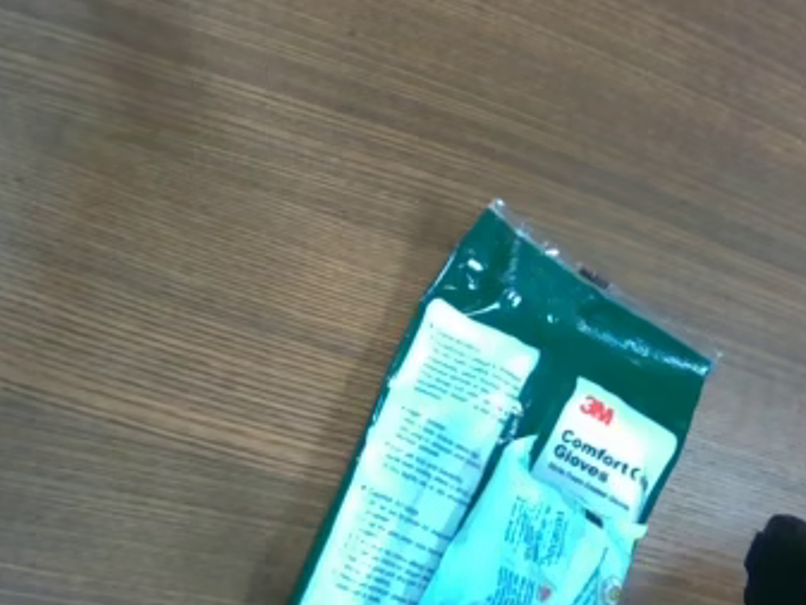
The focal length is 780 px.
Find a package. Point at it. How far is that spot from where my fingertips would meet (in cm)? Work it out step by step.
Where the fingertips would meet: pixel (335, 566), depth ≈ 9.5 cm
Package: pixel (541, 386), depth ≈ 31.3 cm
Forward = object depth − fingertip depth = 31.3 − 9.5 = 21.8 cm
Right of the fingertips ≈ 8.1 cm
Down from the fingertips ≈ 0.4 cm
Straight-line distance = √(forward² + right² + down²) = √(21.8² + 8.1² + 0.4²) = 23.3 cm
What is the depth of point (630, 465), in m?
0.32
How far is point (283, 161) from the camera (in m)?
0.30
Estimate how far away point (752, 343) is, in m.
0.36
